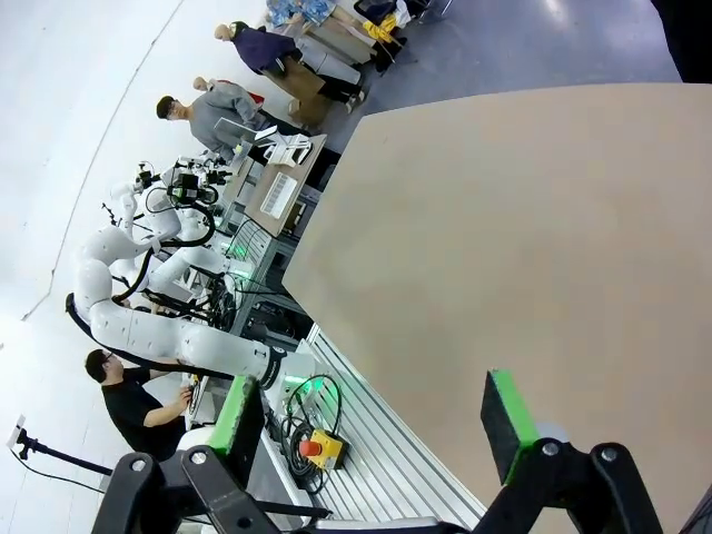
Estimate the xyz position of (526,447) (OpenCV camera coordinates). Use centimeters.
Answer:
(4.6, 4.7, 9.5)

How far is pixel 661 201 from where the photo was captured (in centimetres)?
36.6

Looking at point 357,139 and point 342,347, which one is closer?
point 342,347

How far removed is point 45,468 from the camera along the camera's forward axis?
6.847 ft

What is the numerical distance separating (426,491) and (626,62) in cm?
191.6

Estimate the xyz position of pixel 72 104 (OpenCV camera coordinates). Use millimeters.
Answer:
(-2738, -1640, 2930)

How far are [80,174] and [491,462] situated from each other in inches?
164.20

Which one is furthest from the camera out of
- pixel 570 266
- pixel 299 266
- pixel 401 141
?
pixel 299 266

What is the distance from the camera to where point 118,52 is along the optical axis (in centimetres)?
295.8

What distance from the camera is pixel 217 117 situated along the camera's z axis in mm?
3006

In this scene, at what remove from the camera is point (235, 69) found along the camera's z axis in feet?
11.507

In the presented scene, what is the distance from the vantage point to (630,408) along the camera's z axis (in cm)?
32.5

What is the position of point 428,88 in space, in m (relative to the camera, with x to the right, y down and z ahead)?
(0.560, -1.459, 2.895)

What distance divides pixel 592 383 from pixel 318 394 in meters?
0.841

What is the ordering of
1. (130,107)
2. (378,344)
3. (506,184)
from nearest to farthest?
(506,184) → (378,344) → (130,107)

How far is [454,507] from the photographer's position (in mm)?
600

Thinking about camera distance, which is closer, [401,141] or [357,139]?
[401,141]

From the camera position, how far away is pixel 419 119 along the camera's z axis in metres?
0.914

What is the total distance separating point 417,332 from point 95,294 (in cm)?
81.6

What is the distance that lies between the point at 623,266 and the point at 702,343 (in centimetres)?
13.5

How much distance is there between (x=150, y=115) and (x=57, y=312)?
2.215 m

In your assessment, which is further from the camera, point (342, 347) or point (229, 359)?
point (229, 359)

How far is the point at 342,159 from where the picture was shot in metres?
1.242
